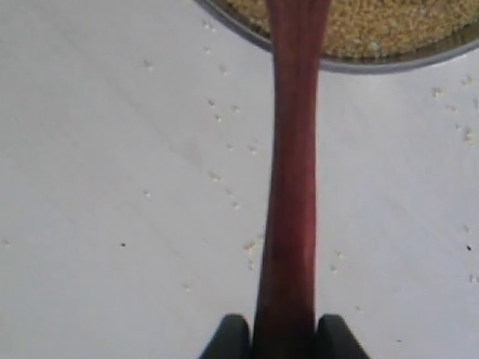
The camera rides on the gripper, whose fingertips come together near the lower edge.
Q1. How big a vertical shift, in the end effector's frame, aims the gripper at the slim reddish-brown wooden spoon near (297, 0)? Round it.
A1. A correction of 0.07 meters up.

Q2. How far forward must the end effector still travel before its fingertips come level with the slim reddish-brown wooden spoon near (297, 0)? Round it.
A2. About 0.01 meters.

